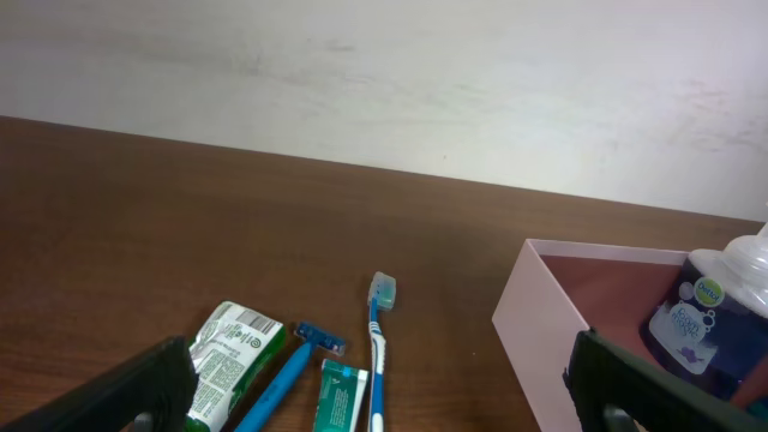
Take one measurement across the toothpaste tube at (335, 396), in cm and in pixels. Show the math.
Actual size: about 2.7 cm
Edges: (320, 395), (360, 400)
Size in the image = sqrt((360 - 320)^2 + (400 - 395)^2) = 40 px
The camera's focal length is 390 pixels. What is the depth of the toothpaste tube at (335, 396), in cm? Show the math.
Depth = focal length * actual size / size in the image = 390 * 2.7 / 40 = 26.3 cm
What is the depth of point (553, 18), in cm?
52.6
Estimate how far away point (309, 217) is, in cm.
46.8
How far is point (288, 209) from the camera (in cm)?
47.6
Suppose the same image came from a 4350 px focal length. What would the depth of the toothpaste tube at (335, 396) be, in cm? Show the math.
Depth = focal length * actual size / size in the image = 4350 * 2.7 / 40 = 293.6 cm
